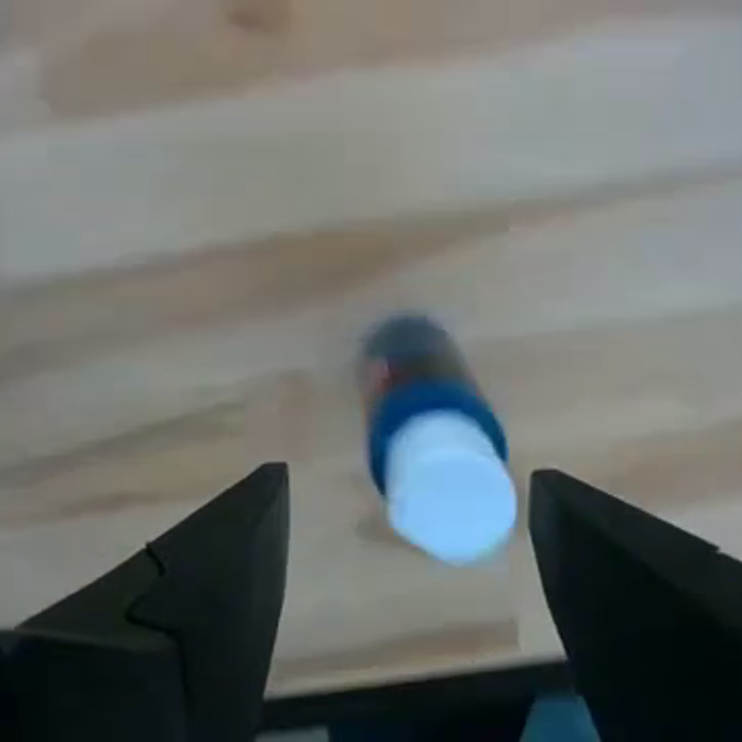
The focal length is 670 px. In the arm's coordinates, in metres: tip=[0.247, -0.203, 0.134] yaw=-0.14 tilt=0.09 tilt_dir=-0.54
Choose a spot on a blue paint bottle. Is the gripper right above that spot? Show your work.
Blue paint bottle: at (437, 450)
Spot straight below the gripper: (351, 294)
Error right in the image ≈ 0.011 m
Error up in the image ≈ -0.009 m
Image right, in the arm's axes = (cos(yaw), sin(yaw)) = (cos(-0.14), sin(-0.14)) = (0.990, -0.140)
Image up, in the arm's axes = (-sin(yaw), cos(yaw)) = (0.140, 0.990)
Move = error right × image right + error up × image up = 0.011 × (0.990, -0.140) + (-0.009) × (0.140, 0.990) = (0.010, -0.010) m
New position = tip + move = (0.247, -0.203) + (0.010, -0.010) = (0.257, -0.213) m
Length of the move = √(0.010² + (-0.010)²) = 0.014 m
Lined up (within 0.02 m)? 0.014 < 0.02, so yes
